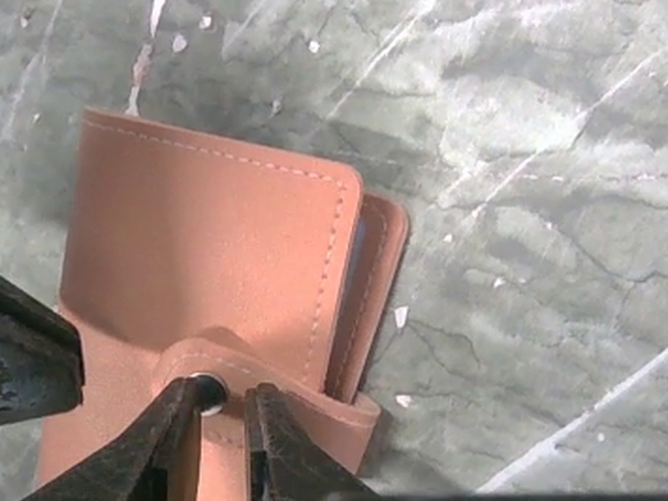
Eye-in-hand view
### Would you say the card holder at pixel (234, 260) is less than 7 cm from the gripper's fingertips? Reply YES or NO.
YES

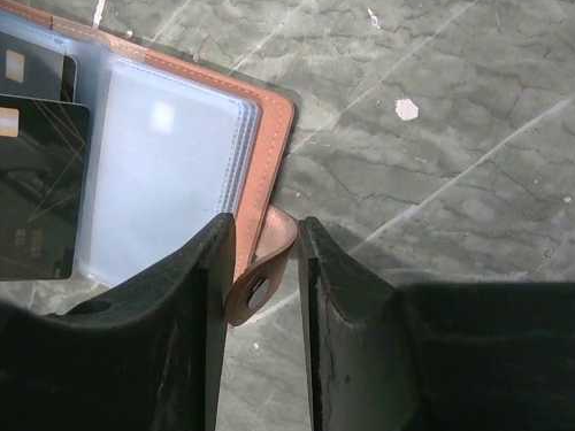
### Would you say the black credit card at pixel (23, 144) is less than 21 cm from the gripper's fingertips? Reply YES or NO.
YES

